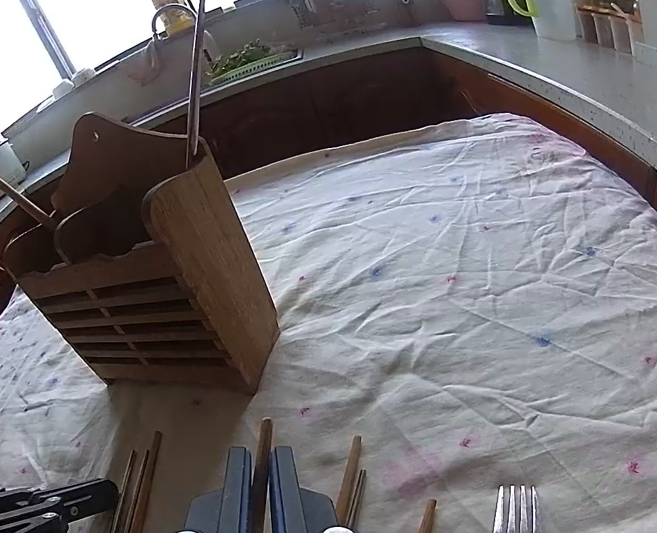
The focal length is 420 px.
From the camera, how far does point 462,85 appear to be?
873 millimetres

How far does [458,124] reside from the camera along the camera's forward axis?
19.58 inches

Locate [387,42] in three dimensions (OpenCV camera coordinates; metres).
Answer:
(0.191, -0.649, 1.074)

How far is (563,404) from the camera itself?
18.7cm

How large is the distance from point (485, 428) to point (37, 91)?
2.40 m

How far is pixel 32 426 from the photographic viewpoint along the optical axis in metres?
0.27

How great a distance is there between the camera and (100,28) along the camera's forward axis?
157.9cm

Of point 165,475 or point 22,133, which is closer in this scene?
point 165,475

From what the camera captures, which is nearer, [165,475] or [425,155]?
[165,475]

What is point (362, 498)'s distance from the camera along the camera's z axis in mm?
176

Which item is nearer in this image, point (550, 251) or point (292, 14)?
point (550, 251)

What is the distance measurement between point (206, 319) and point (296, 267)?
0.465ft

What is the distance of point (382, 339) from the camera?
258 mm

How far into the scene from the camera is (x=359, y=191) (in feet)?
1.42

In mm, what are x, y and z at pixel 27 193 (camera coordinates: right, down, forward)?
(-1077, -329, 1239)

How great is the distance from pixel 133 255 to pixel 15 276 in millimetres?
120

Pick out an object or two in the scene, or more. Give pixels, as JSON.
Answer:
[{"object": "wooden chopstick", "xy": [263, 442]}]

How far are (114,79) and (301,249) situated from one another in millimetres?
1711
